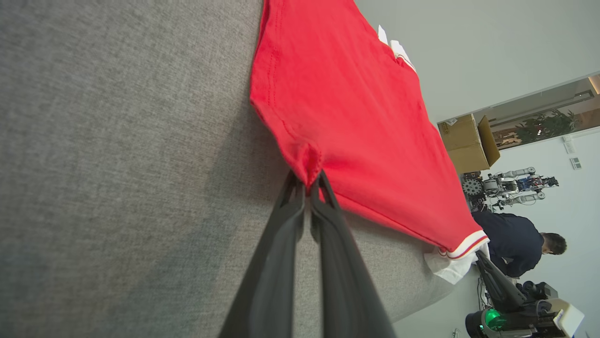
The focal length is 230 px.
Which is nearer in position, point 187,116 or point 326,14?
point 187,116

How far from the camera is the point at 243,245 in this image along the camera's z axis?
119 millimetres

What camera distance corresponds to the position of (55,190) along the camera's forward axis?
0.072 metres

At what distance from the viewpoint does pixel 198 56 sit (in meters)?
0.115

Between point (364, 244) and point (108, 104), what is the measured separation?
197 mm

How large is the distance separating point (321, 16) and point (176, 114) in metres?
0.159

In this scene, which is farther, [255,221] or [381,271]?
[381,271]

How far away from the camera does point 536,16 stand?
598 millimetres

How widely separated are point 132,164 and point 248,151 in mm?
55

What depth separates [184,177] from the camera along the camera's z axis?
0.102m

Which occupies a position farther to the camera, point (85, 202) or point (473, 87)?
point (473, 87)

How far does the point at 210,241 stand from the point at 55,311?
56 mm

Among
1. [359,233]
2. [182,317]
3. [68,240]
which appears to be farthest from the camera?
[359,233]

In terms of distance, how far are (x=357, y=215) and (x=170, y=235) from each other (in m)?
0.147

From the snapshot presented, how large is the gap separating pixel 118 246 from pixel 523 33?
1022mm

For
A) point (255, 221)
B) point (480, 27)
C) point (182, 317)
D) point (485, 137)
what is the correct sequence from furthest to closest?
1. point (485, 137)
2. point (480, 27)
3. point (255, 221)
4. point (182, 317)

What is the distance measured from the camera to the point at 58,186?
72mm

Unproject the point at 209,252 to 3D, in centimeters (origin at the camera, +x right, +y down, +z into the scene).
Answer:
(-4.3, 4.3, 10.7)

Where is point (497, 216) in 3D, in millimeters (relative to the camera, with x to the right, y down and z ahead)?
(1504, 418, 1695)

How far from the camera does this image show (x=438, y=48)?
734 mm

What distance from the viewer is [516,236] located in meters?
1.583

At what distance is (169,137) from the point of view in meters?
0.099

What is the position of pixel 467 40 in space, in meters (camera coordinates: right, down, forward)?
(0.526, -0.382, 0.698)
